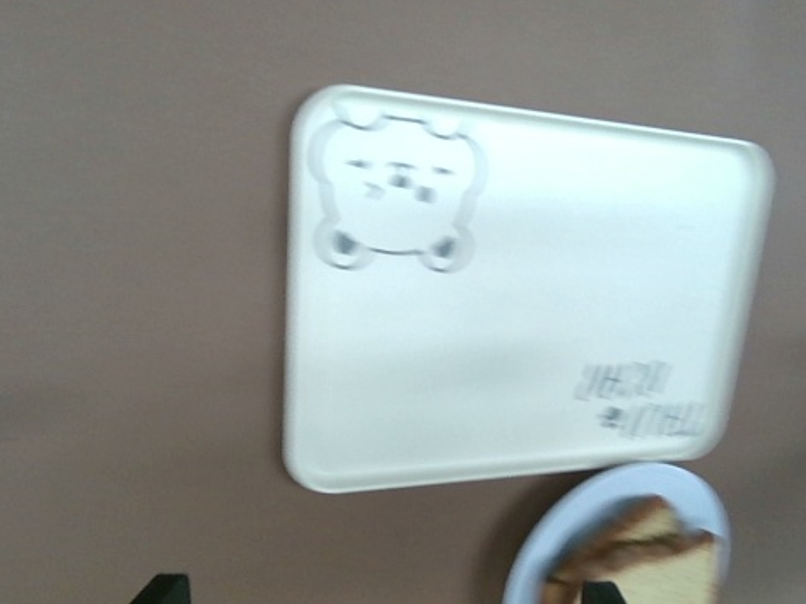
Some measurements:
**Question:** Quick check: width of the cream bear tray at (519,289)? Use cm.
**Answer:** 27.0 centimetres

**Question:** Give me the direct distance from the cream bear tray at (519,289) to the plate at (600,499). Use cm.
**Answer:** 18.5 centimetres

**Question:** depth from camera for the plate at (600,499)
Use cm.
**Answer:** 53.2 centimetres

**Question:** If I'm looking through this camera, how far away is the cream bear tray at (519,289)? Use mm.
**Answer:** 485 millimetres

